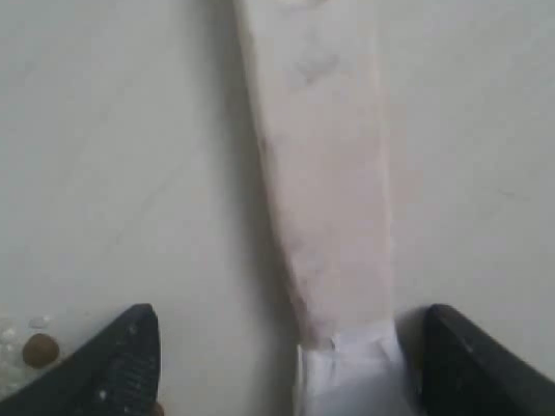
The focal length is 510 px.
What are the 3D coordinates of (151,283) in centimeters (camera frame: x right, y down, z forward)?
(-3.1, 1.9, 12.8)

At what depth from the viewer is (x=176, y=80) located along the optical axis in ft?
0.378

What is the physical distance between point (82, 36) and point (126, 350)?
0.222ft

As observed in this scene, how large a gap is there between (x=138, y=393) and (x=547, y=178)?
10.0cm

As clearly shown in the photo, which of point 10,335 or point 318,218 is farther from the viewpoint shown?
point 10,335

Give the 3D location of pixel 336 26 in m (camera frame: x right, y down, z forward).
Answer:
(0.012, -0.037, 0.102)

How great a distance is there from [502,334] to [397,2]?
8.2 cm

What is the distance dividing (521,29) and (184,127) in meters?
0.076

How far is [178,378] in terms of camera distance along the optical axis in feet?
0.443

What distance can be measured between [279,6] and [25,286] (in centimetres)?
9.2

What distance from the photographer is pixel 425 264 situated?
12.2 centimetres

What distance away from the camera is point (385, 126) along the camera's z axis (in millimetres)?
112

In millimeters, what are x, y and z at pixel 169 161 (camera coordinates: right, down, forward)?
(-25, -11, 120)

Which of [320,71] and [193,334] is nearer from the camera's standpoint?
[320,71]

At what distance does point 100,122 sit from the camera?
0.389 ft

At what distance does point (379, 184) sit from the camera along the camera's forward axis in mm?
110

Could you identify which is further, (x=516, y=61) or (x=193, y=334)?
(x=193, y=334)

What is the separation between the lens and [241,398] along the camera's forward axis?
5.34 inches

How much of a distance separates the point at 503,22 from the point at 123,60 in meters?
0.082

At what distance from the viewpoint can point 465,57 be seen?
110 millimetres

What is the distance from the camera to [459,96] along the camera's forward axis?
0.366ft
